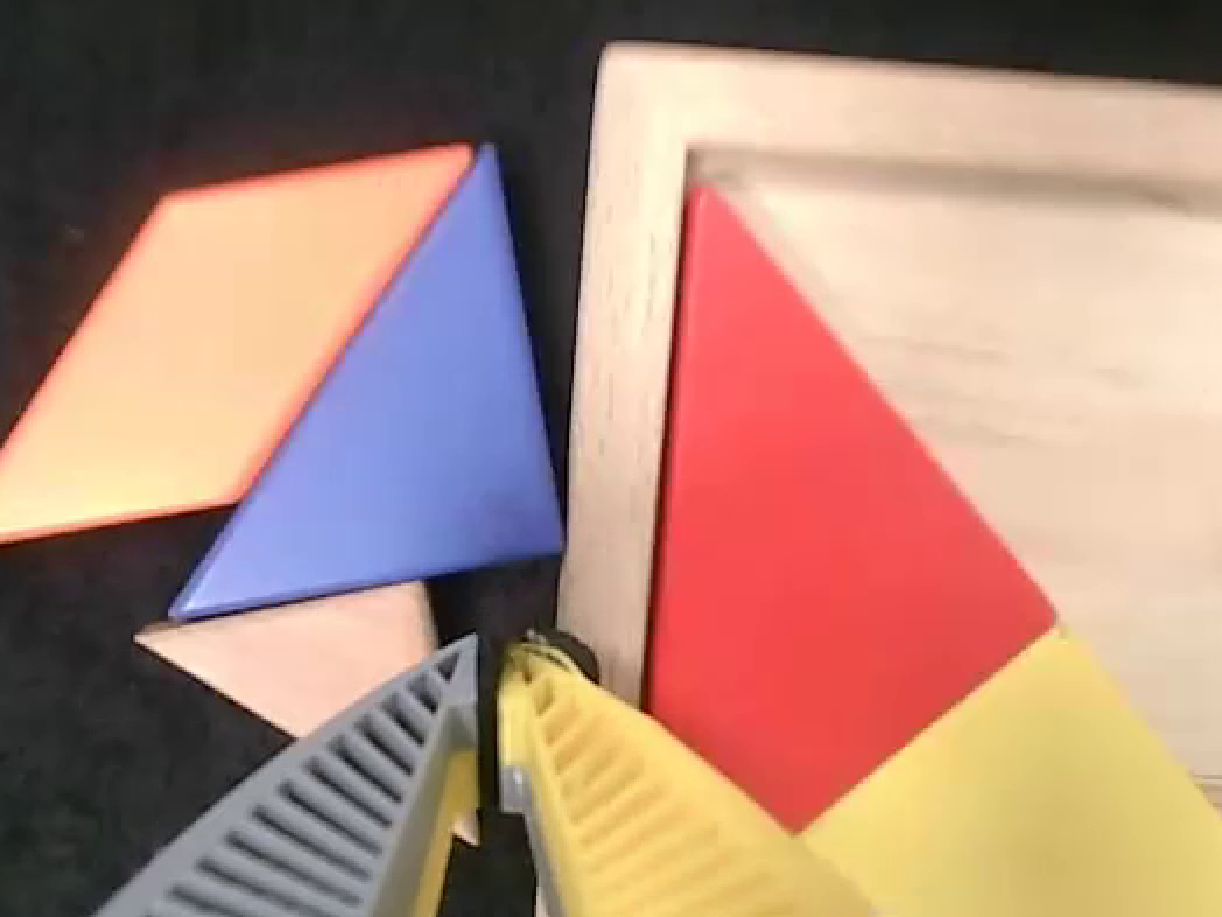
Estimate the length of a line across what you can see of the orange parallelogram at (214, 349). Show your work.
True size ≈ 2.5 cm
Opposite edges: (111, 276), (299, 409)
Size in pixels = sqrt((299 - 111)^2 + (409 - 276)^2) = 230 px
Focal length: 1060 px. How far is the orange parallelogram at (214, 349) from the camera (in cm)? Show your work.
Distance = focal length * true size / size in pixels = 1060 * 2.5 / 230 = 11.5 cm
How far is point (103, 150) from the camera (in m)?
0.121
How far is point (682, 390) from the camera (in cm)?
12.5
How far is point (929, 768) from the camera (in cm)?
13.3
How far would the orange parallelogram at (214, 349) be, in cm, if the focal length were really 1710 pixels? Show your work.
Distance = focal length * true size / size in pixels = 1710 * 2.5 / 230 = 18.6 cm
